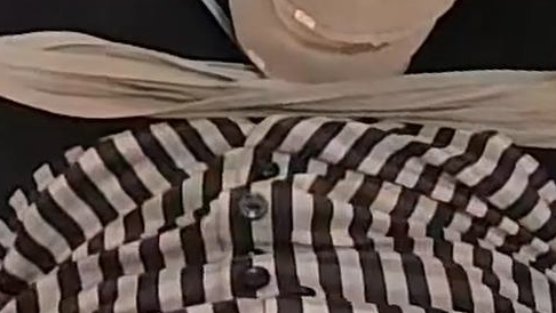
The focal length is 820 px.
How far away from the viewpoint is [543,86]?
0.42m

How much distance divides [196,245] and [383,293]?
90 mm

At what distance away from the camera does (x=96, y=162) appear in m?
0.39

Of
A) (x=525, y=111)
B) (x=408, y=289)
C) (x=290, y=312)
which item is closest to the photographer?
(x=290, y=312)

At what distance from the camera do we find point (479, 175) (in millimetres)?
383

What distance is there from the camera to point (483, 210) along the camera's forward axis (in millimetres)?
375

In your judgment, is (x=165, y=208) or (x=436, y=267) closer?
(x=436, y=267)

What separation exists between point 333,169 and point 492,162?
79 millimetres

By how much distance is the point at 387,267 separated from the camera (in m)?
0.33

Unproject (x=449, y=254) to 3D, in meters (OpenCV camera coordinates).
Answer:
(0.074, 0.043, 0.351)

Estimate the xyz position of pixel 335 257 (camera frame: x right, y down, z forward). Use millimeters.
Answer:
(23, 41, 331)

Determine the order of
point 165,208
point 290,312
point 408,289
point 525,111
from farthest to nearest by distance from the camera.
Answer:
point 525,111, point 165,208, point 408,289, point 290,312

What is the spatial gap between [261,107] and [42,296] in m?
0.13

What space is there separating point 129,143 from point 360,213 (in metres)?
0.12

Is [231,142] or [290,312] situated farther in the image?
[231,142]

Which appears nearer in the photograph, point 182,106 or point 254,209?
point 254,209

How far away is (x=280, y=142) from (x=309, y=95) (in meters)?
0.03

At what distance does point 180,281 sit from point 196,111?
0.327ft

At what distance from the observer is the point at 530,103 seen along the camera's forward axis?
0.41 m

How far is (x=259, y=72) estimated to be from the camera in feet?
1.33

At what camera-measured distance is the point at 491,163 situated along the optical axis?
386 mm

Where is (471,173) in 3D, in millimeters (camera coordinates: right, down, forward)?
(92, 8, 383)

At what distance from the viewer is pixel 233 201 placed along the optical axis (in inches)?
13.50
